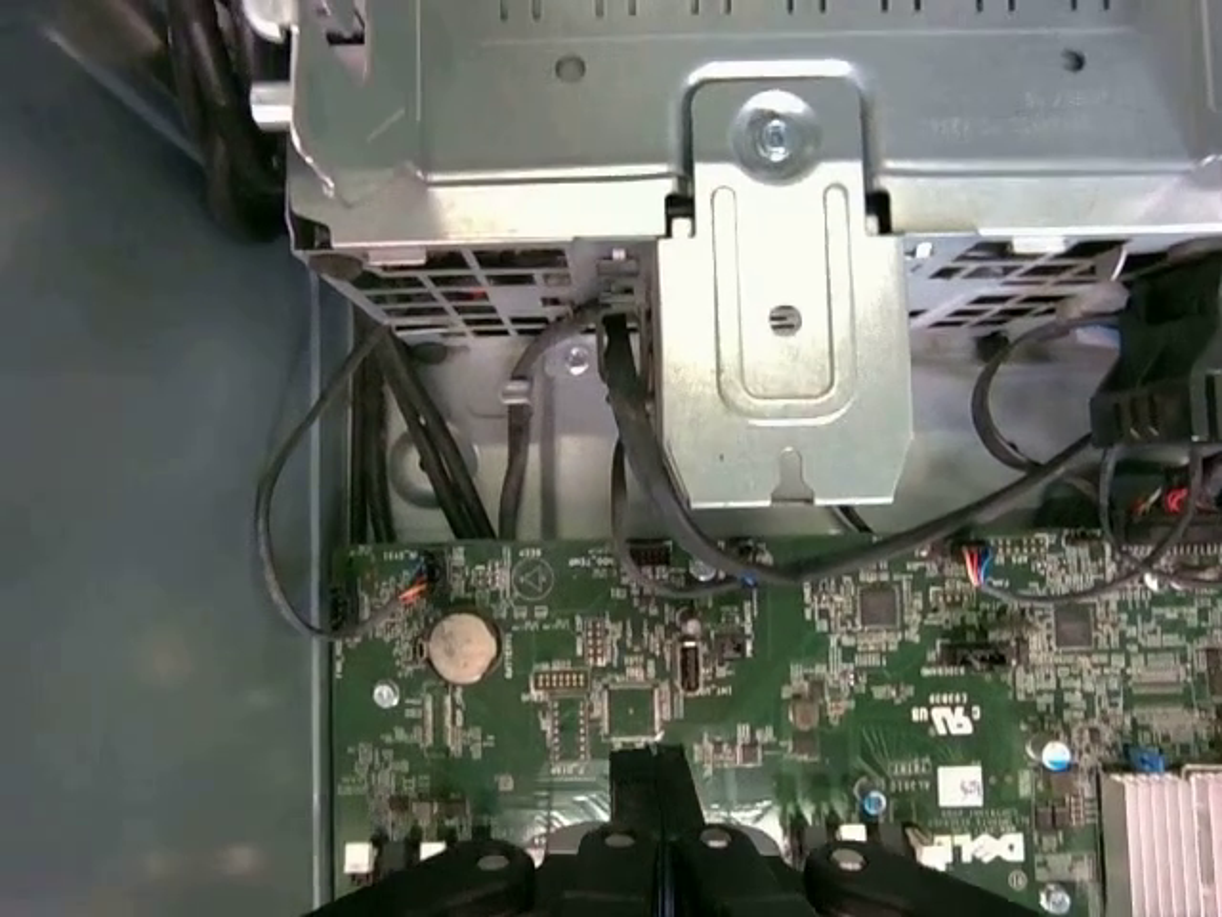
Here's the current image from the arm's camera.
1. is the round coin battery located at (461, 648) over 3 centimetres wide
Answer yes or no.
no
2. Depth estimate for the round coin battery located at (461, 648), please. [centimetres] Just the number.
21.8
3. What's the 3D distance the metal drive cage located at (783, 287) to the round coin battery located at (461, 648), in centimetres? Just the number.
13.6
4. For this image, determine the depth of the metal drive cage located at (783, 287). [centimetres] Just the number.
14.6
